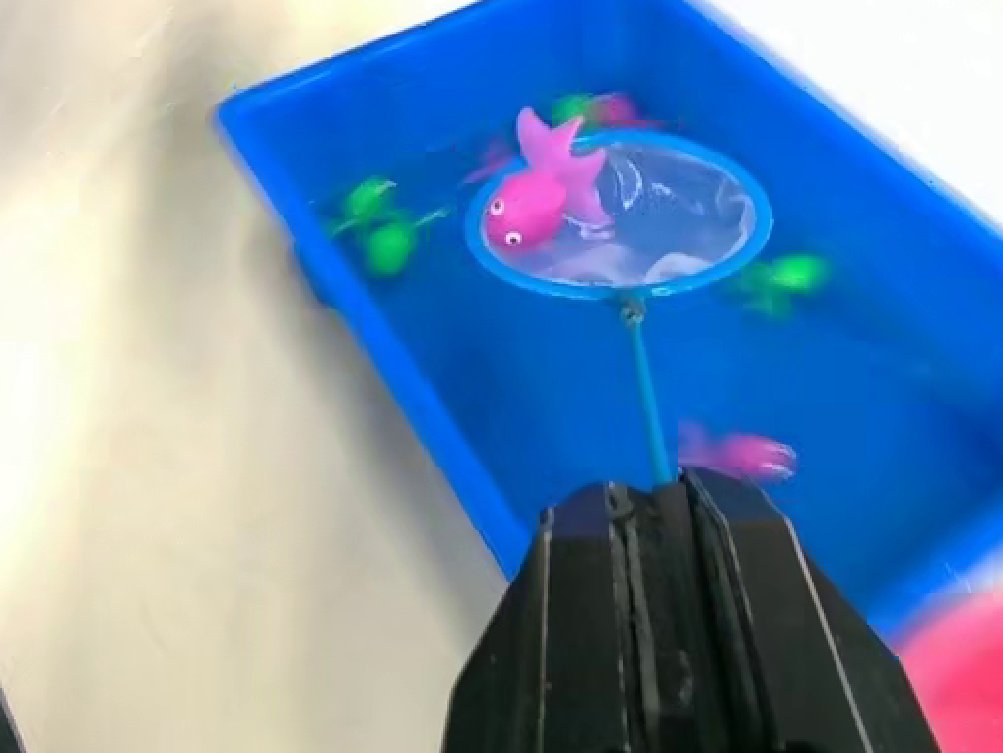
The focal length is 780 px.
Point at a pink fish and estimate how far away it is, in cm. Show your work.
Position in the image: (753, 456)
Edge pixels: (681, 445), (794, 463)
Apparent size = sqrt((794 - 681)^2 + (463 - 445)^2) = 114 px
Physical size ≈ 3.7 cm
Depth = focal length * physical size / apparent size = 780 * 3.7 / 114 = 25.3 cm
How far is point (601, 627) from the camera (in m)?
0.062
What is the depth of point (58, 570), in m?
0.268
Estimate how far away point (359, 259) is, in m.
0.323
